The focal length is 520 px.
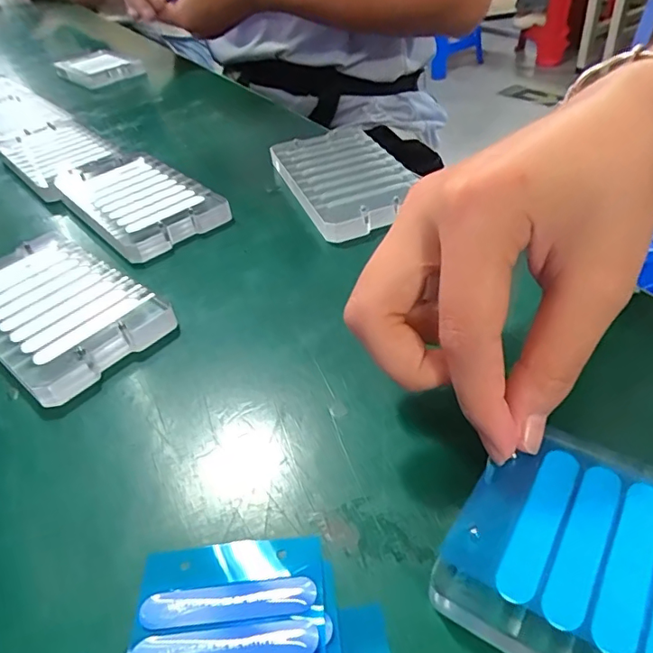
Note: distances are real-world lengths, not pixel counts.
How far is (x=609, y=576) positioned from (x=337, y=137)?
312mm

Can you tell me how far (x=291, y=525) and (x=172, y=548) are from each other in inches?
1.53

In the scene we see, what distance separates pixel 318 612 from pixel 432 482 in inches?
2.17

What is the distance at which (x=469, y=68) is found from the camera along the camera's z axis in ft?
7.319

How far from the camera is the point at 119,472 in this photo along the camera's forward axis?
192 millimetres

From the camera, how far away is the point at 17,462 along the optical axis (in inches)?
7.79

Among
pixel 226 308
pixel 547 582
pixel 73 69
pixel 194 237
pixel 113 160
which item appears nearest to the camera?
pixel 547 582

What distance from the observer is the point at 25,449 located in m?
0.202

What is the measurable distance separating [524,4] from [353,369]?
248.5cm

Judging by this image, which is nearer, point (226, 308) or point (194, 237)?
point (226, 308)

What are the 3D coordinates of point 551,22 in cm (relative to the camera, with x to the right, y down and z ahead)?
(92.0, -124.1, 211.2)

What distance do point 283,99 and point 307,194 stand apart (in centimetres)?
40.7

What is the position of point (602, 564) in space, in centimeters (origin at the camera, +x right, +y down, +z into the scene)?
(7.5, 6.4, 14.0)

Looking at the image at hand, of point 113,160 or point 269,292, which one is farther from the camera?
point 113,160

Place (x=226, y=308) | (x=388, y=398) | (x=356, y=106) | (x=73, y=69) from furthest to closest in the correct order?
(x=356, y=106), (x=73, y=69), (x=226, y=308), (x=388, y=398)

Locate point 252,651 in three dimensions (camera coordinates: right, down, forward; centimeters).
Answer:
(-2.0, 8.8, 14.0)

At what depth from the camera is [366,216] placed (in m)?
0.286

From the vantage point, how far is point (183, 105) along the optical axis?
48.5cm

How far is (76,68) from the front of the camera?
579 mm

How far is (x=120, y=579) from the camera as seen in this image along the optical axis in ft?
0.527

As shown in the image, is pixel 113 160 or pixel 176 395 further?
pixel 113 160

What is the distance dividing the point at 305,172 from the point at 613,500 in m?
0.254

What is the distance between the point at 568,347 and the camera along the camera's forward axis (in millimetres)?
155
